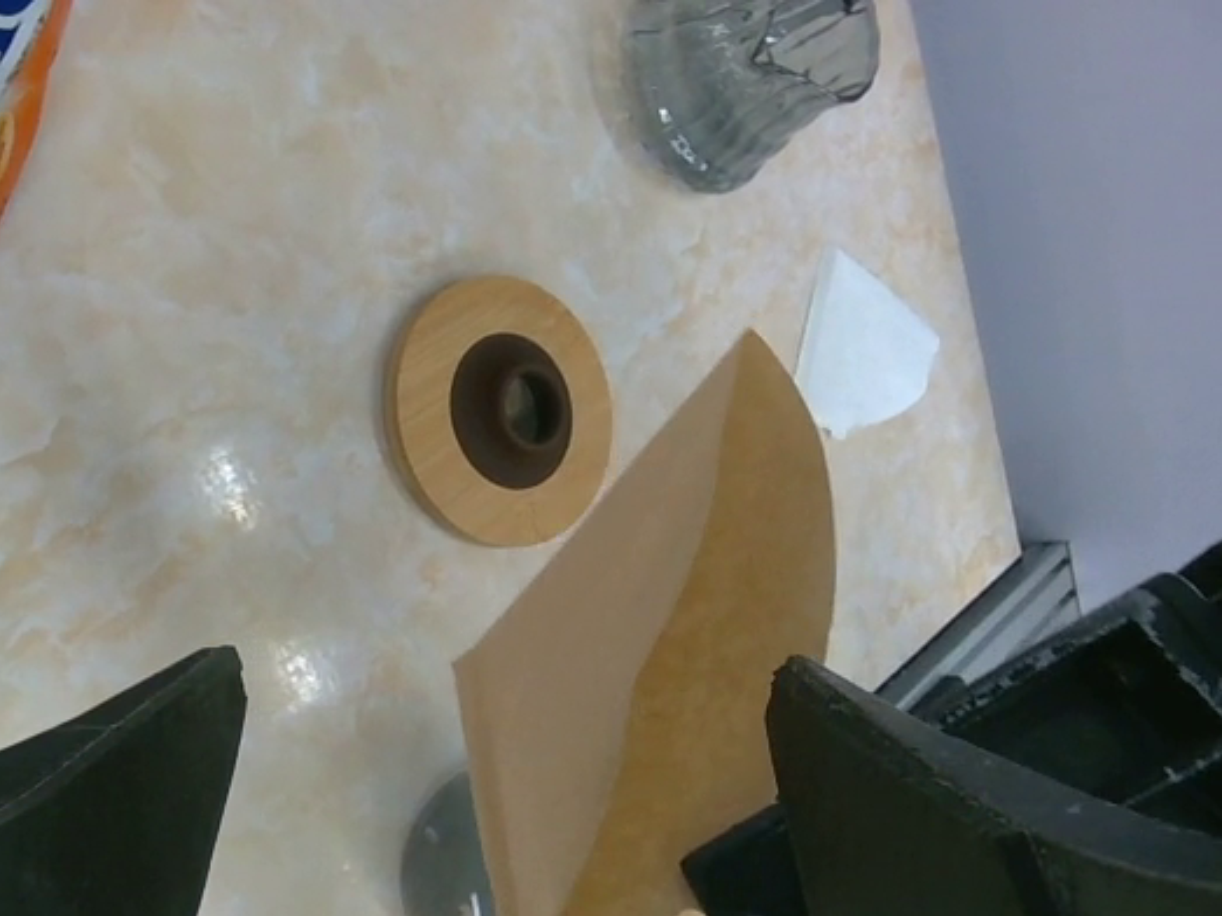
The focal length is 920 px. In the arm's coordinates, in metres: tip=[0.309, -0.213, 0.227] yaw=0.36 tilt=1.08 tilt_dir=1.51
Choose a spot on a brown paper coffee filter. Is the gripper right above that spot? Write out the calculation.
Brown paper coffee filter: pixel (613, 695)
Spot straight below the gripper: (144, 650)
Offset right in the image: about 0.019 m
Offset up in the image: about -0.003 m
Image right, in the arm's axes = (cos(yaw), sin(yaw)) = (cos(0.36), sin(0.36)) = (0.936, 0.352)
Image up, in the arm's axes = (-sin(yaw), cos(yaw)) = (-0.352, 0.936)
Move = offset right * image right + offset up * image up = 0.019 * (0.936, 0.352) + (-0.003) * (-0.352, 0.936) = (0.019, 0.004) m
New position = tip + move = (0.309, -0.213) + (0.019, 0.004) = (0.328, -0.209) m
Distance to move = sqrt(0.019^2 + 0.004^2) = 0.019 m
Lined up (within 0.02 m)? 0.019 < 0.02, so yes
